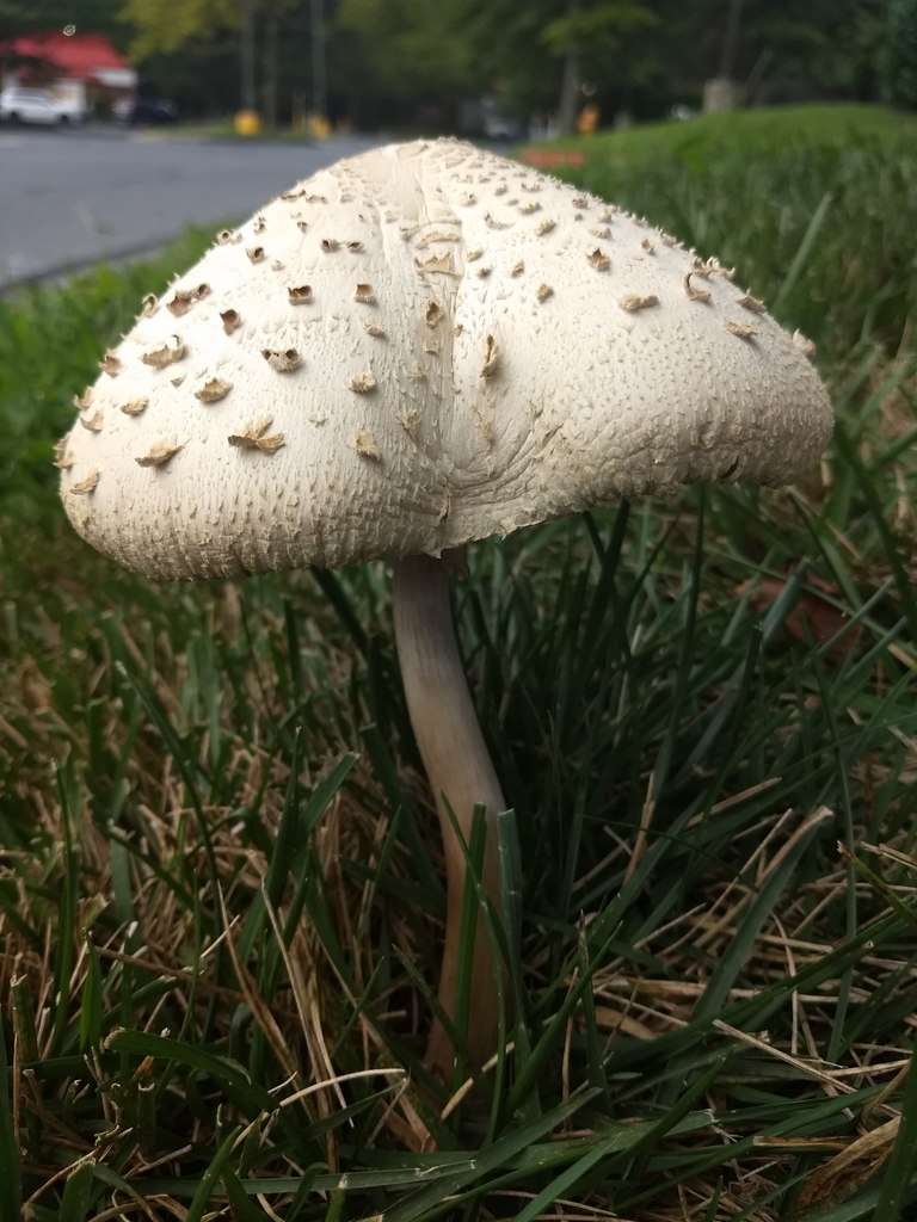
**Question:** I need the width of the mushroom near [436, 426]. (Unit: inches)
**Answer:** About 6.7in.

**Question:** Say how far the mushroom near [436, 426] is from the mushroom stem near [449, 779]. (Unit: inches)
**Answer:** That's roughly 3.4in.

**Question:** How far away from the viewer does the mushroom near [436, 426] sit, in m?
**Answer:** It's 0.217m away.

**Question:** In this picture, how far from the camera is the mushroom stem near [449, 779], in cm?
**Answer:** 26.1cm.

